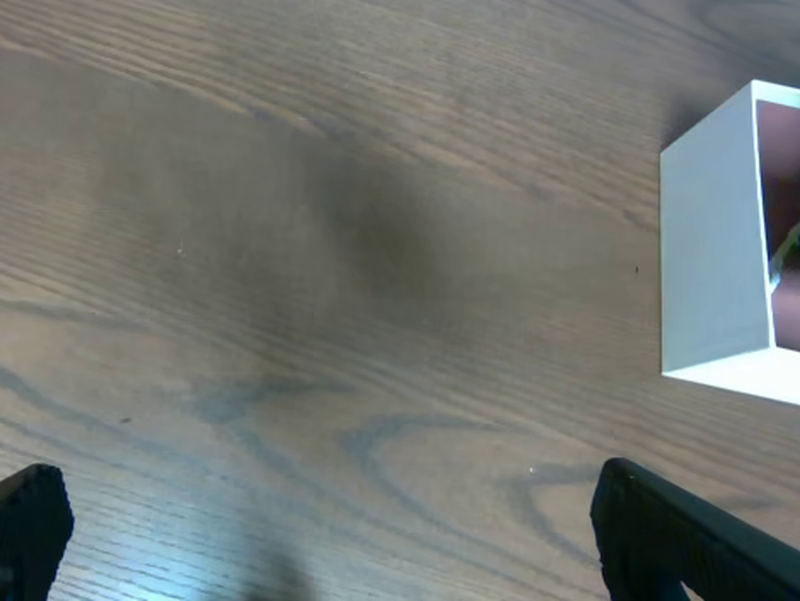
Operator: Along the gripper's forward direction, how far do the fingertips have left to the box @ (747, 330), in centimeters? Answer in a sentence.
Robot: The gripper's remaining advance to be level with the box @ (747, 330) is 21.2 cm.
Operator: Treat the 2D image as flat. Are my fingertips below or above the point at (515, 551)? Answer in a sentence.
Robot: The fingertips appear above the point at (515, 551) in the 2D image.
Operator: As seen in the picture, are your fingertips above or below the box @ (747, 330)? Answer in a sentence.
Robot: In the picture, the fingertips are below the box @ (747, 330).
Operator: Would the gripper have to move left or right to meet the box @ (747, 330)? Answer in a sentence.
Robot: To grasp the box @ (747, 330), the jaws have to slide right.
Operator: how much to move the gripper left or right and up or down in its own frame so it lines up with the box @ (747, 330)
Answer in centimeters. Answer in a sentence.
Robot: To center the box @ (747, 330) on the tool axis, the gripper moves 25.3 cm right and 8.9 cm down.
